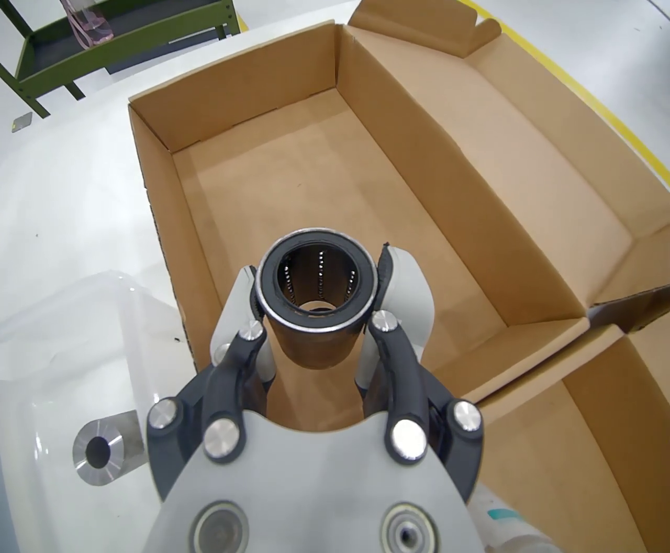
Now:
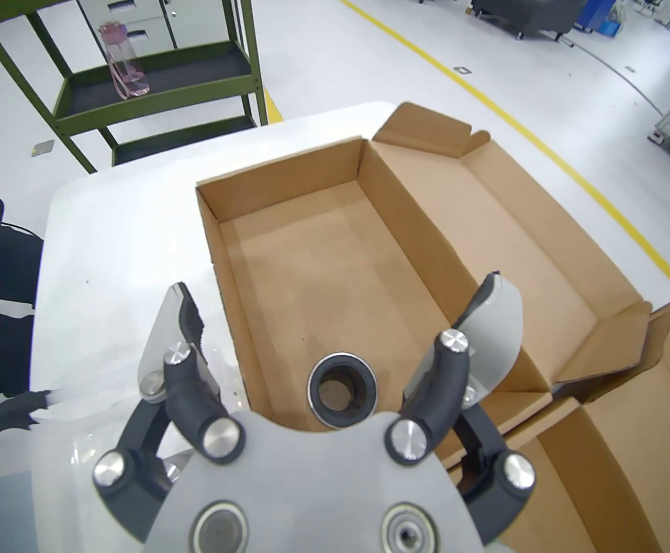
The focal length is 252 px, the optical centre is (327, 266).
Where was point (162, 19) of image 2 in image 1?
out of view
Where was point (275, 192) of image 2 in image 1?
[233, 108]
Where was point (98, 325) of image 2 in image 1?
[49, 280]
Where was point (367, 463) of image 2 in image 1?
on the gripper
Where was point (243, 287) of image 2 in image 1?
[202, 224]
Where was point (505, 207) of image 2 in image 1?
[522, 113]
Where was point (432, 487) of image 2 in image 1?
on the gripper
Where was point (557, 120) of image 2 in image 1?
[576, 44]
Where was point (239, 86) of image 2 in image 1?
[209, 16]
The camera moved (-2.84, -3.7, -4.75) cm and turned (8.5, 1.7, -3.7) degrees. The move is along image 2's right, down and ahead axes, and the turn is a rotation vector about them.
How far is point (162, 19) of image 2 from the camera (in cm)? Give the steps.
Same point in image 1: out of view, so can't triangulate
Depth ≈ 117.8 cm
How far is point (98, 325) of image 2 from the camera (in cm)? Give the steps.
Same point in image 1: (49, 280)
Lens distortion: too large to triangulate
Depth ≈ 26.9 cm
